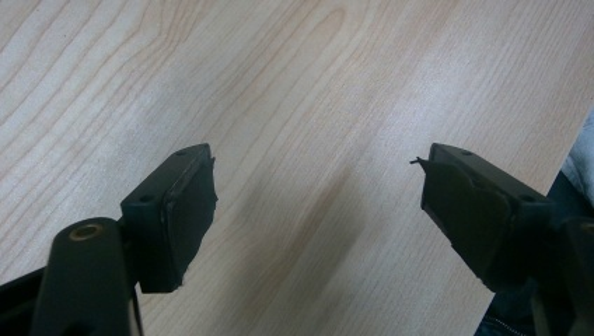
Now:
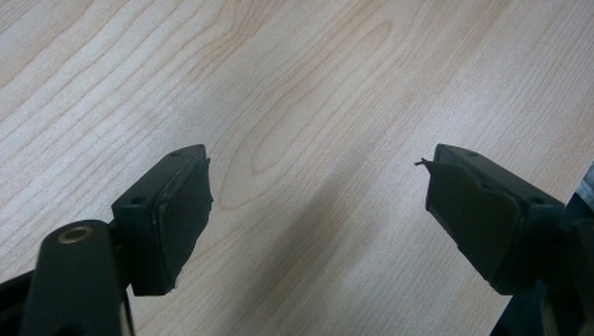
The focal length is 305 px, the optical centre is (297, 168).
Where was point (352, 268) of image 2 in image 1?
[320, 291]
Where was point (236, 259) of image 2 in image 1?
[192, 296]
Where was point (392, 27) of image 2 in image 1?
[346, 13]
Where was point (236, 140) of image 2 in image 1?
hidden
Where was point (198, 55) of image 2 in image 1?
[123, 70]
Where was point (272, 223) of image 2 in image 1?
[228, 253]
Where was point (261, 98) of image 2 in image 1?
[202, 114]
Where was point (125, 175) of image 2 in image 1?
[57, 219]
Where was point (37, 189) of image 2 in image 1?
out of view
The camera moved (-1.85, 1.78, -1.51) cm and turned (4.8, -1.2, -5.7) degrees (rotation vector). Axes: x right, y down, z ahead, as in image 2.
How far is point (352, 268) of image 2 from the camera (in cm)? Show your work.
Same point in image 1: (320, 291)
Lens distortion: small
Corrected for the turn = (320, 291) rotated by (-4.8, 1.2, 5.7) degrees = (313, 324)
Disparity in y = 324 − 268 = 56 px
Pixels from centre = 324 − 168 = 156 px
Depth = (focal length × move down − pixels from centre × move ahead) ÷ disparity = (305 × 1.78 − 156 × (-1.51)) ÷ 56 = (542.9 − (-235.56)) ÷ 56 = 778.46 ÷ 56 = 13.9 cm
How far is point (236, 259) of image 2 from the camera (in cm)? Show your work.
Same point in image 1: (192, 296)
Lens distortion: small
Corrected for the turn = (192, 296) rotated by (-4.8, 1.2, 5.7) degrees = (181, 315)
Disparity in y = 315 − 259 = 56 px
Pixels from centre = 315 − 168 = 147 px
Depth = (focal length × move down − pixels from centre × move ahead) ÷ disparity = (305 × 1.78 − 147 × (-1.51)) ÷ 56 = (542.9 − (-221.97)) ÷ 56 = 764.87 ÷ 56 = 13.7 cm
